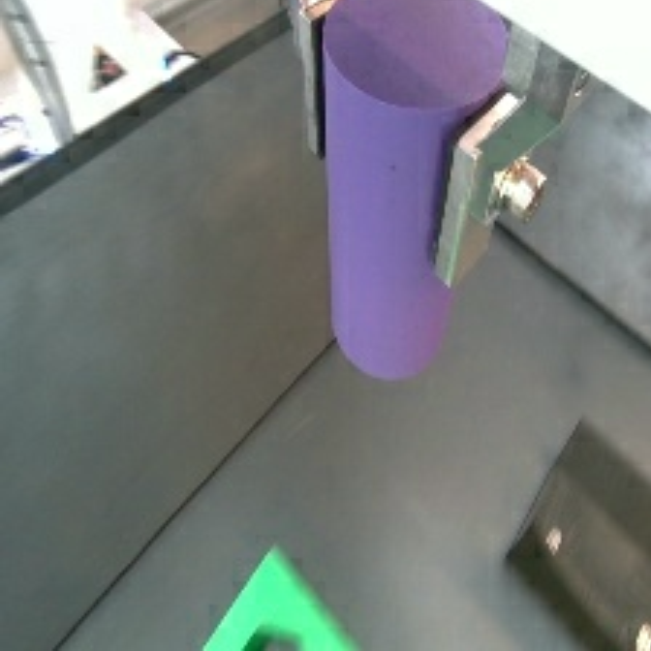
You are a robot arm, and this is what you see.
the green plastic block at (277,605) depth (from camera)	301 mm.
